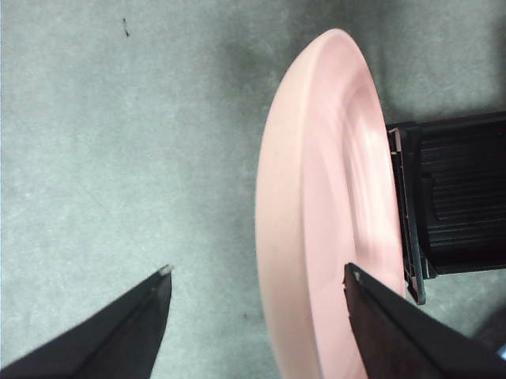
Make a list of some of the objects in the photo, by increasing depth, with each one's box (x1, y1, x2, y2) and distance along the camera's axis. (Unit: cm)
1. pink plate: [255, 29, 404, 379]; 18.0 cm
2. black dish rack: [387, 112, 506, 304]; 27.0 cm

